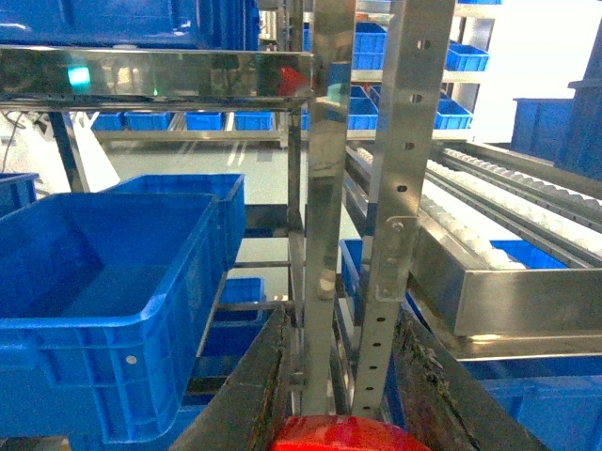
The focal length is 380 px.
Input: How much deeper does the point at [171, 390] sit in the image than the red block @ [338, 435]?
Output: 13.8 inches
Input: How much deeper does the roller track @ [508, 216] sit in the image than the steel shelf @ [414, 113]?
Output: 10.8 inches
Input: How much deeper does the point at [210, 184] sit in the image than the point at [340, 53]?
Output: 33.3 inches
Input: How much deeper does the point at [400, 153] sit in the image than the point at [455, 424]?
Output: 13.2 inches
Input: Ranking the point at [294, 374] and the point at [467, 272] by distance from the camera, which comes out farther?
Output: the point at [294, 374]
